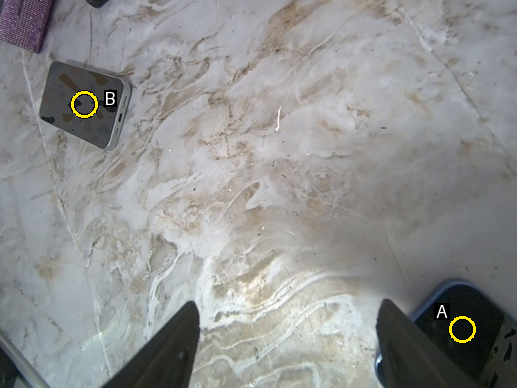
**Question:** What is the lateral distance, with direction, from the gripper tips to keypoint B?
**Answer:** 22.1 centimeters left

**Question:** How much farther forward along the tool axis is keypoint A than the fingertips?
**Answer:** 0.8 centimeters

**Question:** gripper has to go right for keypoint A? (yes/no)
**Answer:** yes

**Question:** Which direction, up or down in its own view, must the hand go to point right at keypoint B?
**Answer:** up

